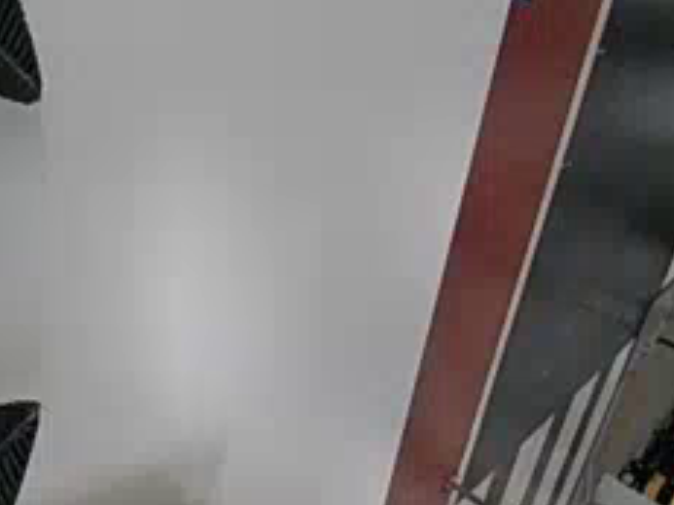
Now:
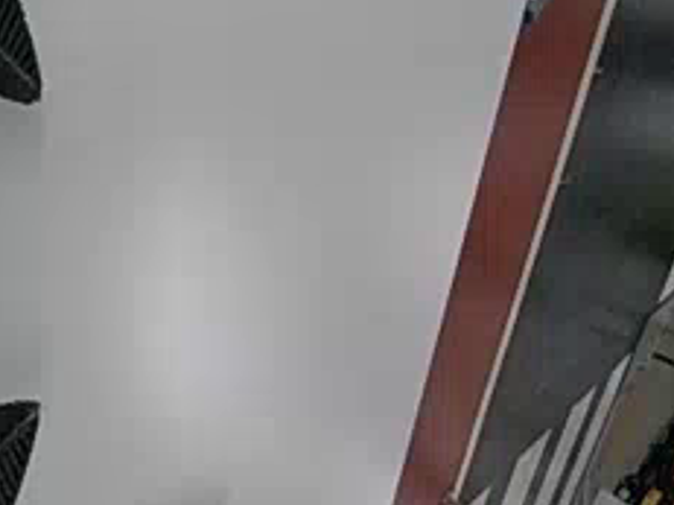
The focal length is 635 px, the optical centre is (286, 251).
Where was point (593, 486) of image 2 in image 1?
[597, 471]
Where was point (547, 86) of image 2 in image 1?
[548, 67]
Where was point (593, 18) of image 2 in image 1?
out of view
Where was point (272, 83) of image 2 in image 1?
[258, 30]
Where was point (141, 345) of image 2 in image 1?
[127, 301]
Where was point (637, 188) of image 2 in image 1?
[640, 171]
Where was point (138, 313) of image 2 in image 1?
[123, 267]
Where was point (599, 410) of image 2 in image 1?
[602, 396]
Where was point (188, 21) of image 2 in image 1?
out of view
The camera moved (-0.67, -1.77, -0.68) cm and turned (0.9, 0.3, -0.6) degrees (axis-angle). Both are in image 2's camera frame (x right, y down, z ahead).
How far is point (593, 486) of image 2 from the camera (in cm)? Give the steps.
Match in image 1: (597, 471)
Lens distortion: small
Corrected for the turn = (597, 471) rotated by (-0.9, -0.3, 0.6) degrees = (592, 485)
Parallax in x = 592 - 593 = -1 px, too small to triangulate
Estimated depth ≈ 686.0 cm
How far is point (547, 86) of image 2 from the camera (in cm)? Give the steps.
Match in image 1: (548, 67)
Lens distortion: small
Corrected for the turn = (548, 67) rotated by (-0.9, -0.3, 0.6) degrees = (545, 81)
Parallax in y = 81 - 86 = -5 px, too small to triangulate
Estimated depth ≈ 247.0 cm
